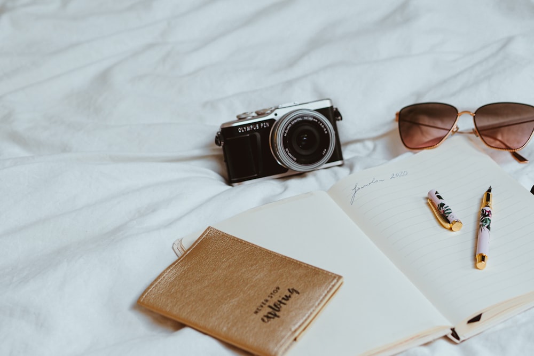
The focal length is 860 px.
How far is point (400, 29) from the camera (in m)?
0.964
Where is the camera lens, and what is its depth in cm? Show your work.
Location: (303, 140)
Opposite edges: (271, 148), (334, 133)
Span in the image = √((334 − 271)² + (148 − 133)²) = 65 px
Physical span ≈ 6.3 cm
Depth = focal length × physical span / span in the image = 860 × 6.3 / 65 = 83.4 cm
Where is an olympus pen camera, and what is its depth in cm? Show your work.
Location: (281, 140)
Opposite edges: (224, 152), (337, 131)
Span in the image = √((337 − 224)² + (152 − 131)²) = 115 px
Physical span ≈ 11.4 cm
Depth = focal length × physical span / span in the image = 860 × 11.4 / 115 = 85.3 cm
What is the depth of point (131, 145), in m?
0.891
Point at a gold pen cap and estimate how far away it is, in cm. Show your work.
Location: (443, 220)
Opposite edges: (426, 199), (458, 230)
Span in the image = √((458 − 426)² + (230 − 199)²) = 45 px
Physical span ≈ 3.8 cm
Depth = focal length × physical span / span in the image = 860 × 3.8 / 45 = 72.6 cm
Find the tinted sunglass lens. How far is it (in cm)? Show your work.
Location: (425, 124)
Opposite edges: (400, 134), (457, 111)
Span in the image = √((457 − 400)² + (134 − 111)²) = 61 px
Physical span ≈ 6.2 cm
Depth = focal length × physical span / span in the image = 860 × 6.2 / 61 = 87.4 cm
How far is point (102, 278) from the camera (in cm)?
71.9
